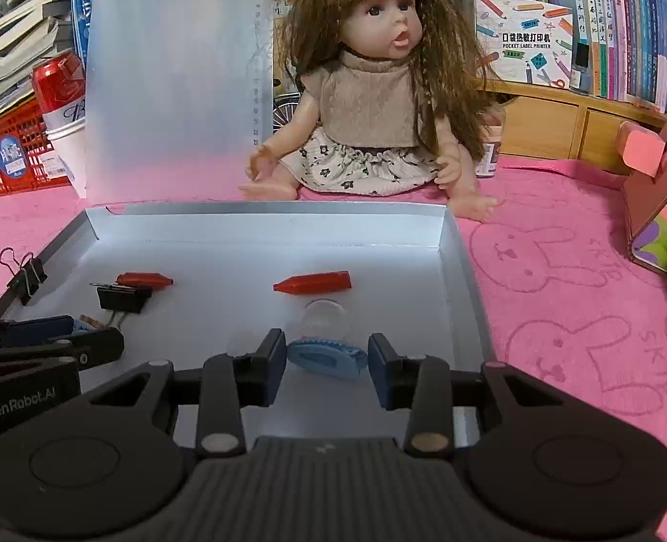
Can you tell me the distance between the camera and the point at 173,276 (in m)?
0.230

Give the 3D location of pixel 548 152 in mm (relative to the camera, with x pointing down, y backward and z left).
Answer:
(-131, -340, -245)

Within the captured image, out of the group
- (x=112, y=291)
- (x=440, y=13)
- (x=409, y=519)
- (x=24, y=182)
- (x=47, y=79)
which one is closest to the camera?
(x=409, y=519)

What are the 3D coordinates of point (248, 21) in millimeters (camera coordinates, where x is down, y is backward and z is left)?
(-244, -285, 83)

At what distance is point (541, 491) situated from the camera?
0.041m

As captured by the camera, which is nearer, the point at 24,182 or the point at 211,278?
the point at 211,278

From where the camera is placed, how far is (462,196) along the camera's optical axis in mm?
271

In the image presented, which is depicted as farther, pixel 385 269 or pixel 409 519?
pixel 385 269

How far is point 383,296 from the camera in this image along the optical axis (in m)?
0.211

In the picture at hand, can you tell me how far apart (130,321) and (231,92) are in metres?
0.234

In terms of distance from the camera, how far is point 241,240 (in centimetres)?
25.1

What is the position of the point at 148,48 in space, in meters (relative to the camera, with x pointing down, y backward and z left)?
(-0.235, -0.291, 0.198)

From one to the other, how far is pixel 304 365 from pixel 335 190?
17.7 centimetres

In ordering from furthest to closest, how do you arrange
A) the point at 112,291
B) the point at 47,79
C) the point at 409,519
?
the point at 47,79 → the point at 112,291 → the point at 409,519

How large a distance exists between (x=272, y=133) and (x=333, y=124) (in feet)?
0.191

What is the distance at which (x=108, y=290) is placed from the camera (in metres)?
0.201

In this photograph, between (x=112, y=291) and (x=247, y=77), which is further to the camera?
(x=247, y=77)

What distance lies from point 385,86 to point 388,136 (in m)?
0.044

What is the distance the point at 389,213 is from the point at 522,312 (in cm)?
10.8

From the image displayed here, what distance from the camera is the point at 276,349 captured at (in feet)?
0.364

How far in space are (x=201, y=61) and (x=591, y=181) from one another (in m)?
0.438

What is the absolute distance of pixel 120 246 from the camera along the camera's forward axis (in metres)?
0.261

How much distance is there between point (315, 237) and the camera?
0.803 feet
